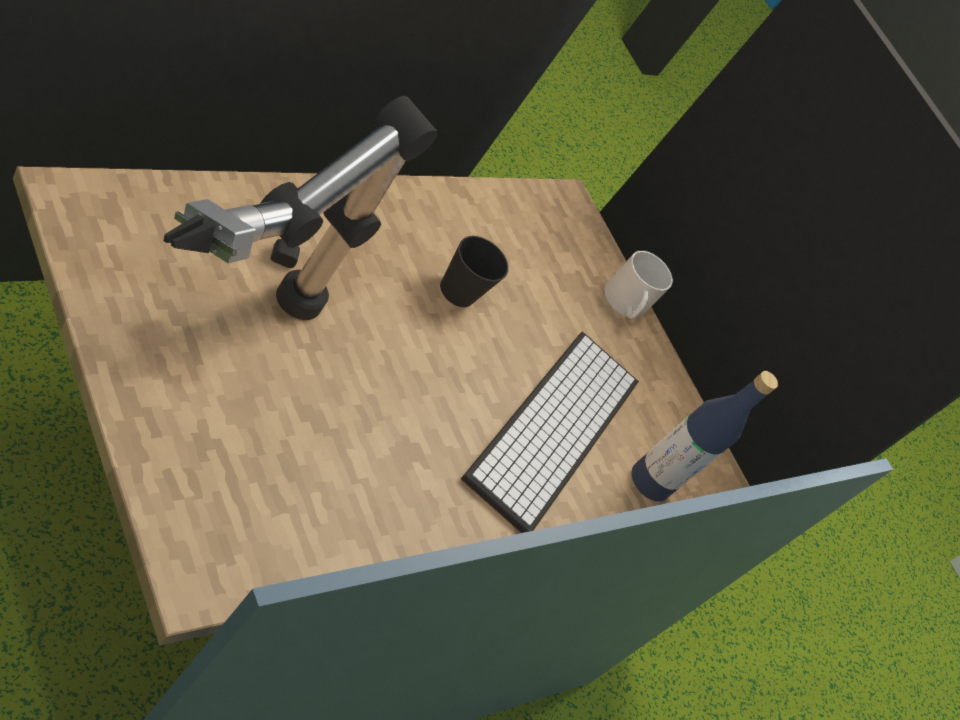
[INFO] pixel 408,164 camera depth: 2.59m
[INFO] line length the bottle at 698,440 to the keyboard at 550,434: 0.23m
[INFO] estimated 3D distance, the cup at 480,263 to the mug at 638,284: 0.31m
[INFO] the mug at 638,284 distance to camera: 2.19m
